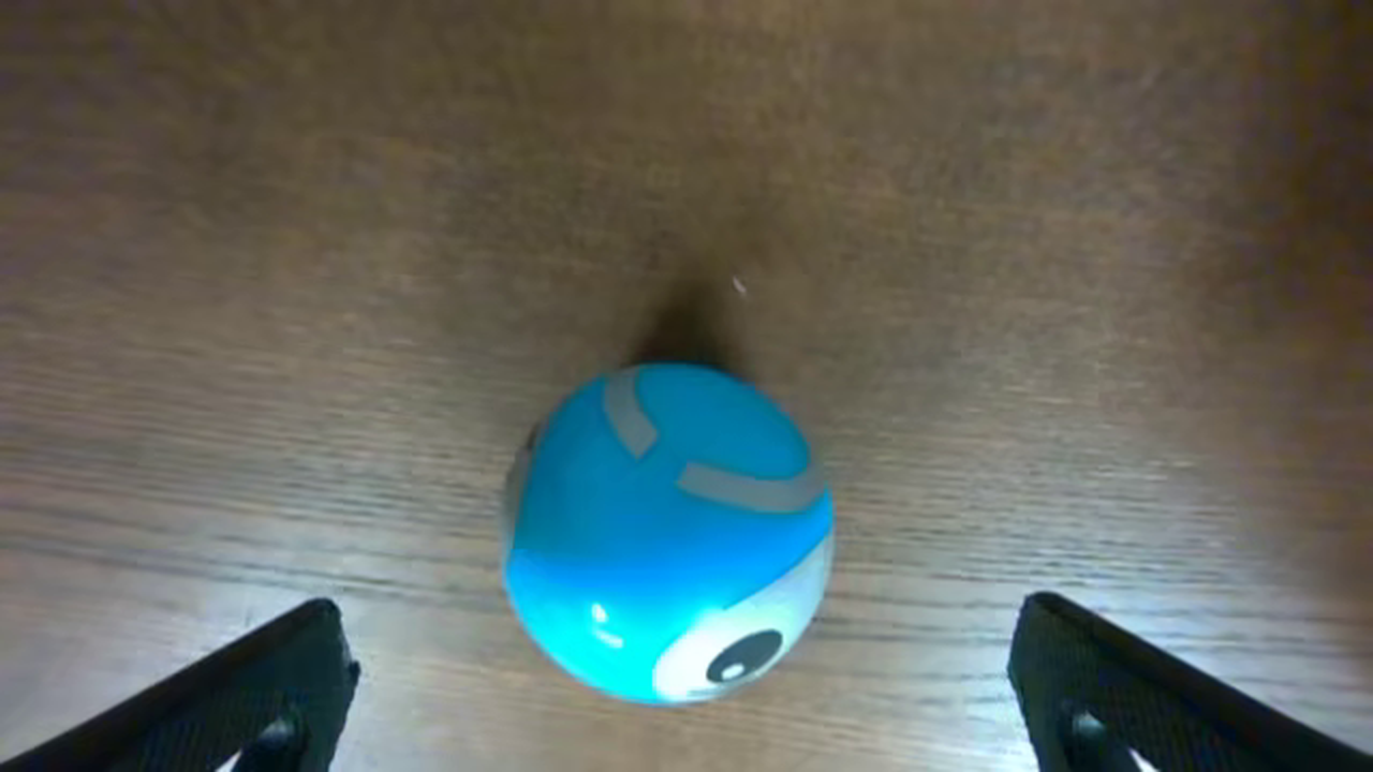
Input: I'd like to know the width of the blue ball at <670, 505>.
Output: I'd put it at 2.1 inches.
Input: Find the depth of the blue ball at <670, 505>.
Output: Approximately 4.1 inches.
